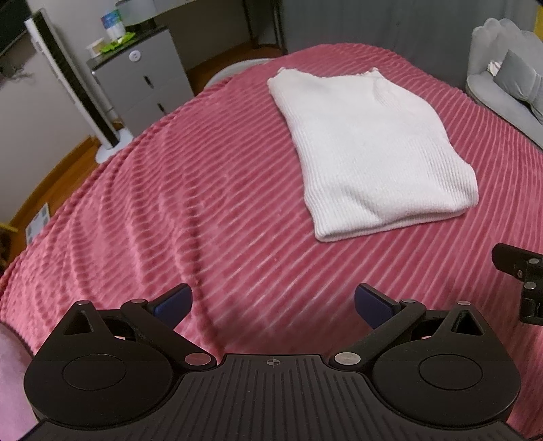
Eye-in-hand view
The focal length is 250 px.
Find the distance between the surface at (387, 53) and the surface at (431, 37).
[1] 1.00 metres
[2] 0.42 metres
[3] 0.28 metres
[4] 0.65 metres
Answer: 4
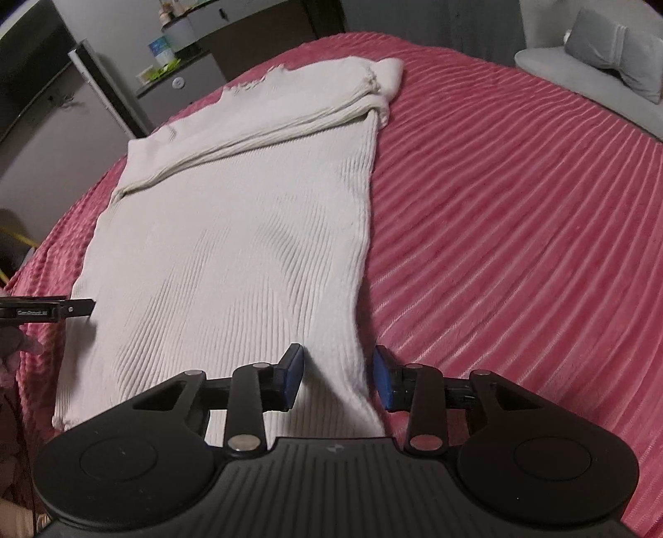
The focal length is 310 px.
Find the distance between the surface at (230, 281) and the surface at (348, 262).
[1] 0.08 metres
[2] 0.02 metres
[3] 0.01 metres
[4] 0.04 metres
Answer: 1
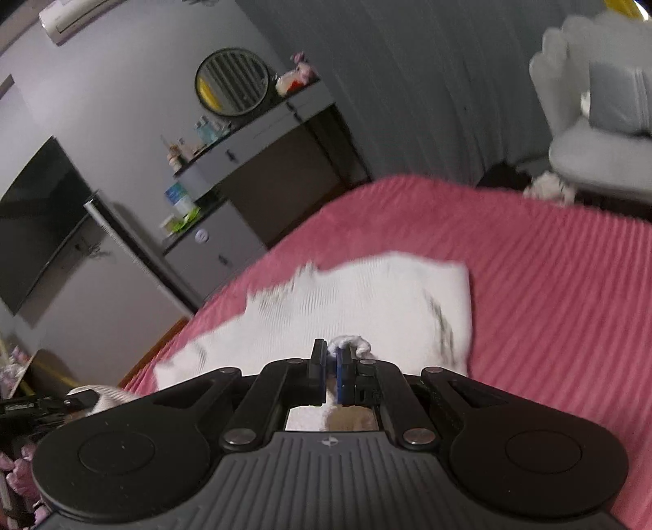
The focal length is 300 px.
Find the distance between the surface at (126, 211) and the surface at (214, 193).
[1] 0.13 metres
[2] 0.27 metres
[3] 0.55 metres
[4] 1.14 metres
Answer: 3
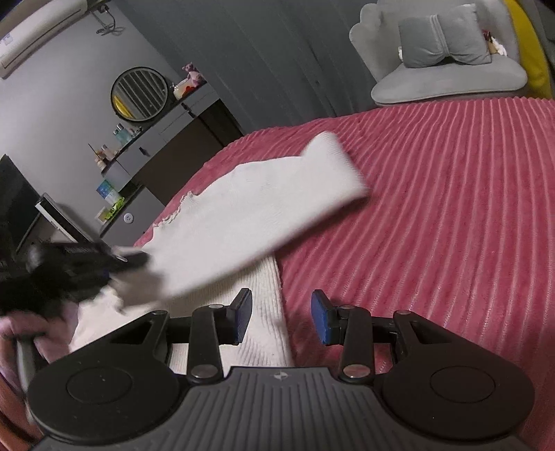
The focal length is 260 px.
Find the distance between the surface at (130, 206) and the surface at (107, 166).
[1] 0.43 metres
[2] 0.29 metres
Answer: 2
